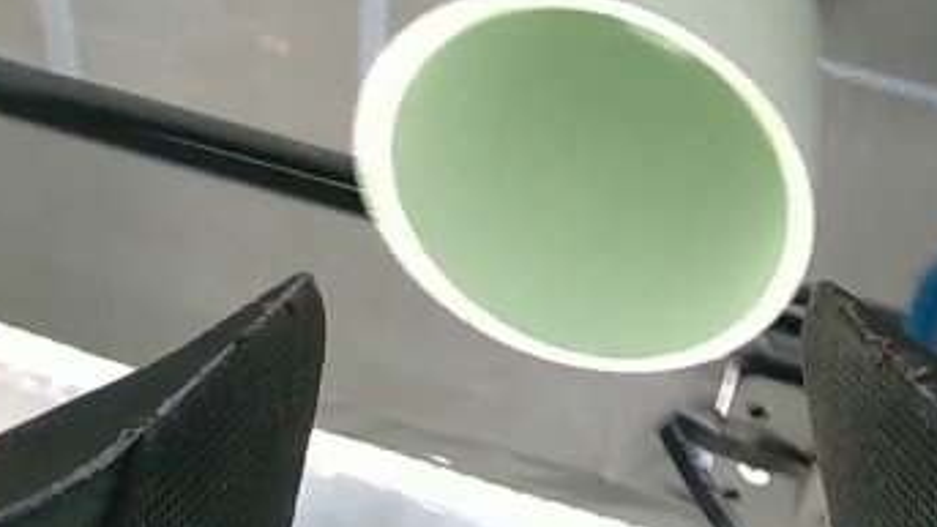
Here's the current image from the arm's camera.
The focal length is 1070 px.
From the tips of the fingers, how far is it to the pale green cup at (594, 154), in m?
0.094 m.
